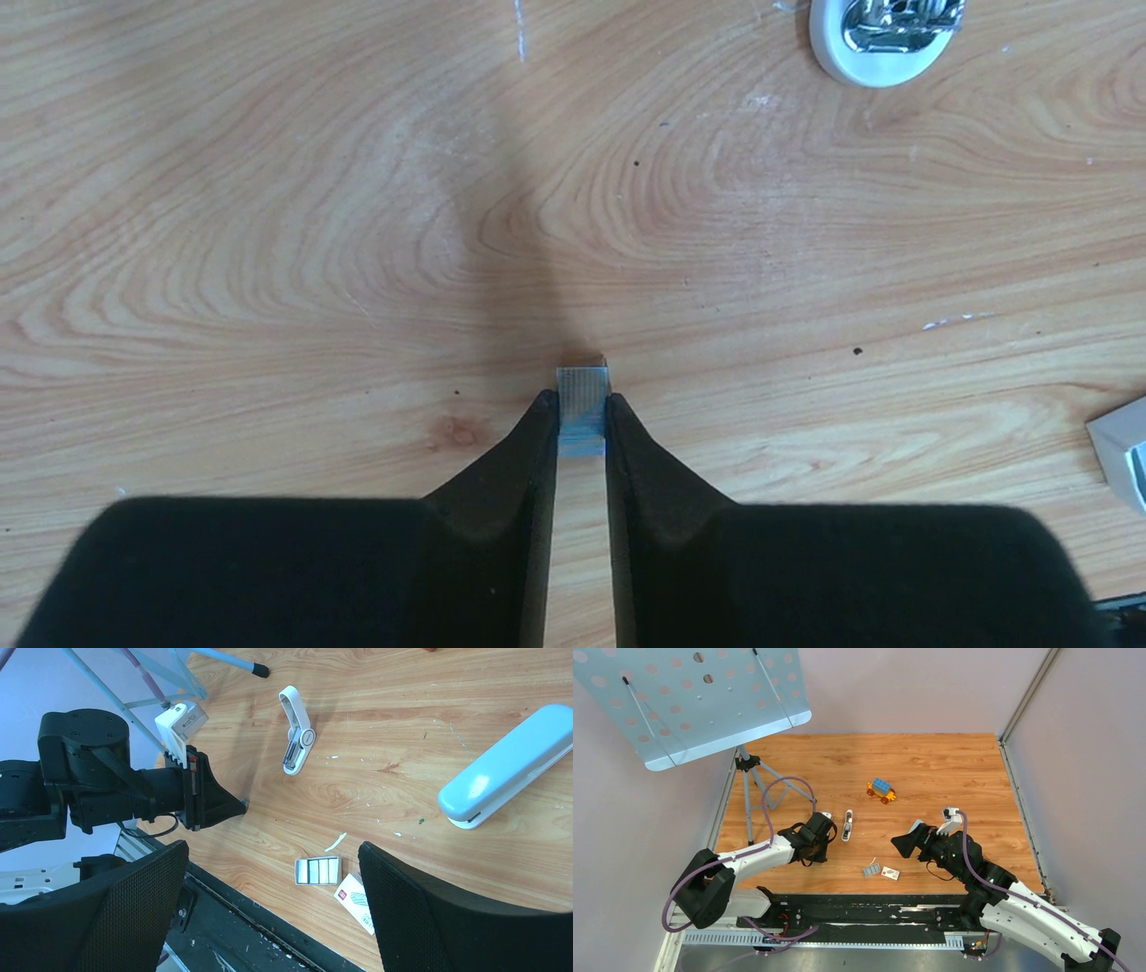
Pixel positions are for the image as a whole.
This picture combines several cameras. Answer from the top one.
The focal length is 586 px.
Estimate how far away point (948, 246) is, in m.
0.141
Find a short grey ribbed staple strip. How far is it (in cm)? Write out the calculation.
Location: (584, 389)
Opposite edges: (584, 367), (584, 454)
Apparent size = 454 - 367 = 87 px
Physical size ≈ 2.4 cm
Depth = focal length · physical size / apparent size = 586 · 2.4 / 87 = 16.2 cm
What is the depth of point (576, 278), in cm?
14.0
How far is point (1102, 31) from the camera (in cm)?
12.3
